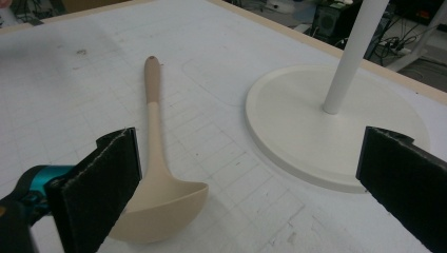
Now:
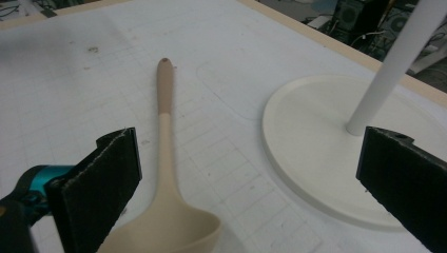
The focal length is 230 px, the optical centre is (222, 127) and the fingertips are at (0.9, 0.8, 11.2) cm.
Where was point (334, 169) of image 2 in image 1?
[314, 143]
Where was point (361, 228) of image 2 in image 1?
[339, 192]
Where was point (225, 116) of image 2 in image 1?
[210, 104]
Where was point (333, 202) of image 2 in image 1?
[313, 170]
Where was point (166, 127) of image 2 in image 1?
[155, 116]
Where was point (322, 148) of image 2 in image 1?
[301, 126]
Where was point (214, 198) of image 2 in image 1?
[202, 174]
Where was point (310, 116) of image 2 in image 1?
[290, 100]
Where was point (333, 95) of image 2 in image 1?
[310, 82]
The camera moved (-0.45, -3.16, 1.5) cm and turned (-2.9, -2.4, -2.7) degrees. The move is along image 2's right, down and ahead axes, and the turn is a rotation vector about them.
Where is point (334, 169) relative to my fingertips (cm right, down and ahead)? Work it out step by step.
Same point in image 1: (314, 143)
Lens distortion: small
Without the rotation = (314, 143) rotated by (2.9, 2.4, 2.7) degrees = (324, 136)
Shift in y = 136 - 169 = -33 px
Pixels from centre = 136 - 127 = 9 px
Depth = (focal length * move down - pixels from centre * move ahead) / shift = (230 * (-3.16) - 9 * 1.5) / (-33) = (-726.8 - 13.5) / (-33) = -740.3 / (-33) = 22.4 cm
Right of the camera = (x - centre x) * depth / focal length = (334 - 222) * 22.4 / 230 = 10.9 cm
Down from the camera = (y - centre y) * depth / focal length = (169 - 127) * 22.4 / 230 = 4.1 cm
Offset = (right, down, depth) - fingertips = (10.9, 4.1, 22.4) - (0.9, 0.8, 11.2) = (10.0, 3.3, 11.2) cm
Would the fingertips close on that exact spot? no
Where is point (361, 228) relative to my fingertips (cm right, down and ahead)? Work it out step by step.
Same point in image 1: (339, 192)
Lens distortion: small
Without the rotation = (339, 192) rotated by (2.9, 2.4, 2.7) degrees = (347, 187)
Shift in y = 187 - 228 = -41 px
Pixels from centre = 187 - 127 = 60 px
Depth = (focal length * move down - pixels from centre * move ahead) / shift = (230 * (-3.16) - 60 * 1.5) / (-41) = (-726.8 - 90) / (-41) = -816.8 / (-41) = 19.9 cm
Right of the camera ~ 12.1 cm
Down from the camera ~ 8.9 cm
Offset = (right, down, depth) - fingertips = (12.1, 8.9, 19.9) - (0.9, 0.8, 11.2) = (11.2, 8.1, 8.7) cm
Would the fingertips close on that exact spot? no
